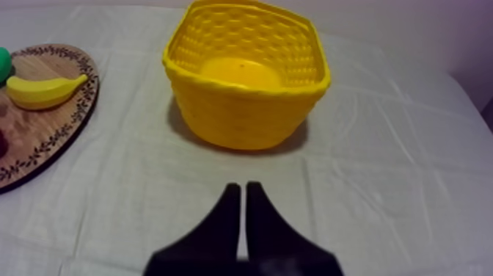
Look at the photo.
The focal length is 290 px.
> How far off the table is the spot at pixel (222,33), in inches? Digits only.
1.8
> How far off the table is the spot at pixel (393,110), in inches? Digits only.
0.0
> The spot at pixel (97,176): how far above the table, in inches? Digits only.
0.0
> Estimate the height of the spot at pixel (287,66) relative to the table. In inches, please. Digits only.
1.2
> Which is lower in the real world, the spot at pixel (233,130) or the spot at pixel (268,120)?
spot at pixel (233,130)
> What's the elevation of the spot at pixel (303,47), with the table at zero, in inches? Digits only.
2.6
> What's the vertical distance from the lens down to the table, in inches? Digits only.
10.2
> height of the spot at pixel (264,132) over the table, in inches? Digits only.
1.6
